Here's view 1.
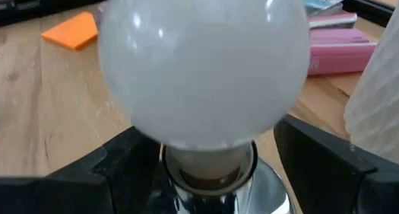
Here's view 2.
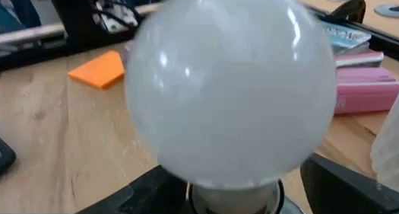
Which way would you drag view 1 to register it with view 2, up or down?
Down
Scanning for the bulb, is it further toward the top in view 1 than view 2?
Yes
